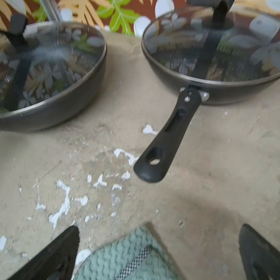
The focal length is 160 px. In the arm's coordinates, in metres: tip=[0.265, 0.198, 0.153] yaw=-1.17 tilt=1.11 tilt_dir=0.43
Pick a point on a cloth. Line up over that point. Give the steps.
Cloth: at (127, 265)
Going straight down, the gripper lands at: (164, 254)
Gap right in the picture ≈ -0.045 m
Gap up in the picture ≈ -0.011 m
Picture right, in the arm's axes = (cos(yaw), sin(yaw)) = (cos(-1.17), sin(-1.17)) = (0.390, -0.921)
Picture up, in the arm's axes = (-sin(yaw), cos(yaw)) = (0.921, 0.390)
Move = gap right × picture right + gap up × picture up = -0.045 × (0.390, -0.921) + (-0.011) × (0.921, 0.390) = (-0.028, 0.037) m
New position = tip + move = (0.265, 0.198) + (-0.028, 0.037) = (0.237, 0.235) m
Length of the move = √((-0.028)² + 0.037²) = 0.046 m
Lined up already (within 0.02 m)? 0.046 ≥ 0.02, so no
